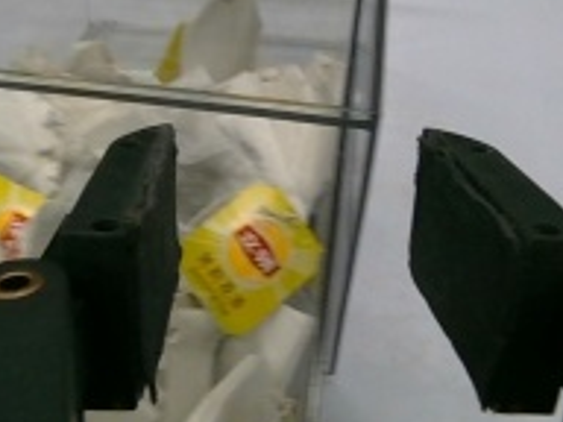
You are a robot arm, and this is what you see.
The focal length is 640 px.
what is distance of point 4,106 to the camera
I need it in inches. 7
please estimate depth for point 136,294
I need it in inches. 3
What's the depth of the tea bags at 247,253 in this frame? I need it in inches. 7
